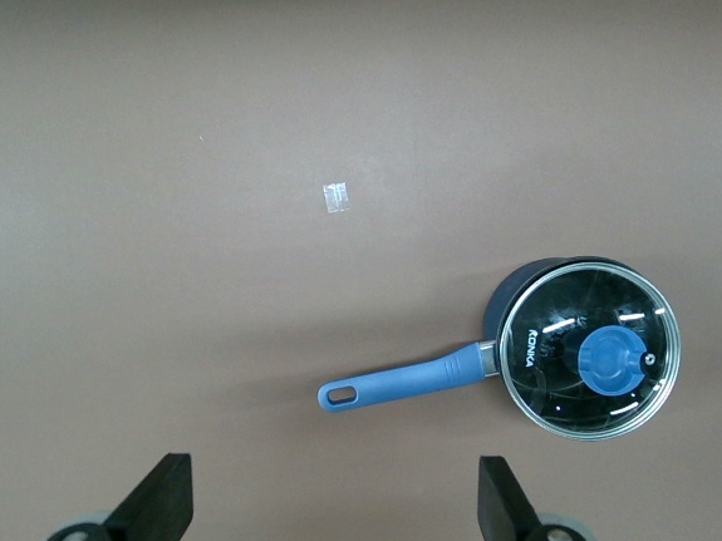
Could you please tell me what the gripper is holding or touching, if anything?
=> Nothing; it is empty
What is the distance between the camera and point [401, 458]?
=> About 553 mm from the camera.
Where along the depth axis is point [674, 80], counting from the camera?
=> Close to 523 mm.
Is the camera more than 800 mm away from the lid at [546, 378]?
=> No
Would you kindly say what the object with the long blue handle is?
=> A saucepan with a lid
is the pot at [515, 291] behind point [337, 487] depth-wise
=> No
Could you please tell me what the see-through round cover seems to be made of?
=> It seems to be made of clear glass with a metal rim.
